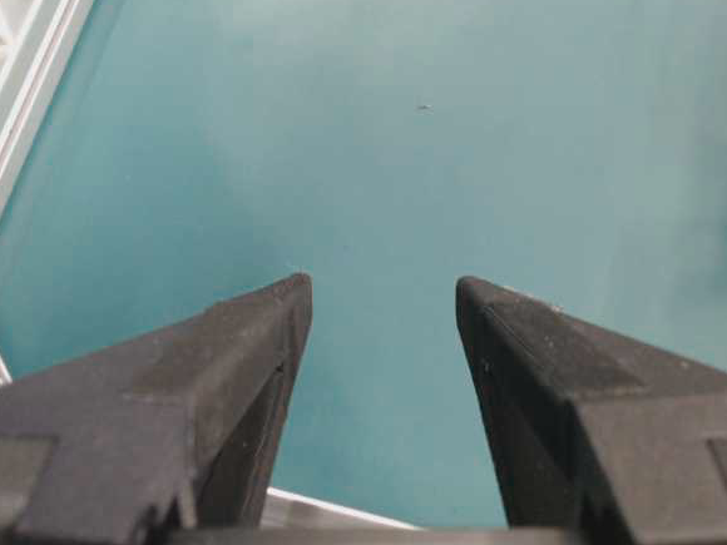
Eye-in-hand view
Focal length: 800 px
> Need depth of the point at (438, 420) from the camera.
22.4 centimeters or so.
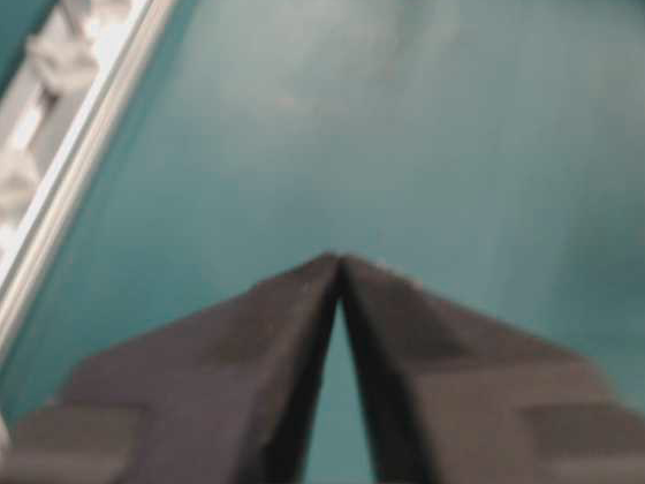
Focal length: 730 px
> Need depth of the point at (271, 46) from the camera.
30.8 centimeters or so.
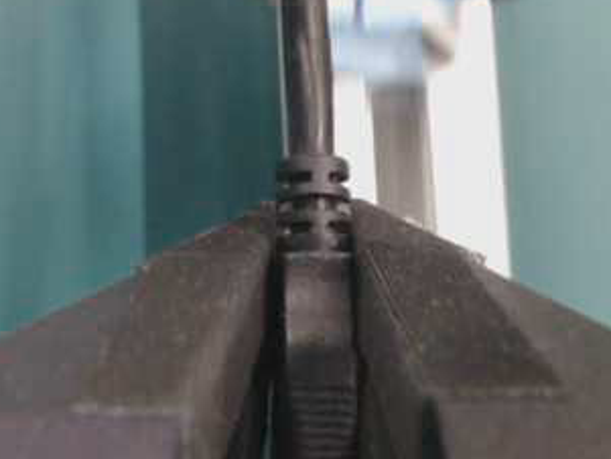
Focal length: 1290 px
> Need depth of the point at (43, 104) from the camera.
20.6 centimeters or so.
